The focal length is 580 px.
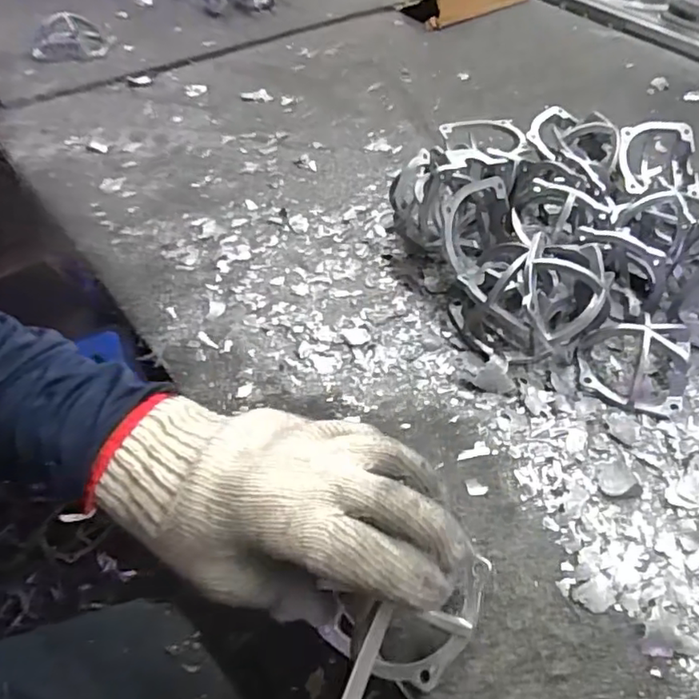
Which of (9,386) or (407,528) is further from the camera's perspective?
(9,386)

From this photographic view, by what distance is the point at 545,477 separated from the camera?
1.200ft

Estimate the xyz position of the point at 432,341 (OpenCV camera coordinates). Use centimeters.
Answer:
(6.8, -0.8, 45.4)

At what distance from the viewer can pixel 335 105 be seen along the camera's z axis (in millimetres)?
729

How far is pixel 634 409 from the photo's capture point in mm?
388

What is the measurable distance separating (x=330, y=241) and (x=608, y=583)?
366 mm

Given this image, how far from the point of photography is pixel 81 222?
1.963 feet

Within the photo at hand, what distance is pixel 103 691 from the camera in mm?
392

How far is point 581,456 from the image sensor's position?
1.221 ft

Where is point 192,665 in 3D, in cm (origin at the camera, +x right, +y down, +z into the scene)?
(-10.2, 21.7, 44.0)

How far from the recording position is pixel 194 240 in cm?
55.8

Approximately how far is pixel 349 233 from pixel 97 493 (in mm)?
318

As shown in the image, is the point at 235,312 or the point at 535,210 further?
the point at 535,210

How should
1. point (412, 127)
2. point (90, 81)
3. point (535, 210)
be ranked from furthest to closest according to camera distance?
point (90, 81) → point (412, 127) → point (535, 210)

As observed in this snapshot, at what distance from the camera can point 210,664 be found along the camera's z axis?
0.45m

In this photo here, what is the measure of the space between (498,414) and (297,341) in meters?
0.17

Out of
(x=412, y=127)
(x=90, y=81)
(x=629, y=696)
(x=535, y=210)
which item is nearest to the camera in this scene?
(x=629, y=696)

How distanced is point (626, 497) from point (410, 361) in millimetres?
180

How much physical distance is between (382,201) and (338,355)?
0.21 meters

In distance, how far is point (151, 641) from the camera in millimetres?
452

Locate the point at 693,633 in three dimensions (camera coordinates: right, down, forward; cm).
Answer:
(18.8, 15.4, 29.3)

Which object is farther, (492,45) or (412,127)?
(492,45)

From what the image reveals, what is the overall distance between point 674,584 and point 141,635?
1.191 ft
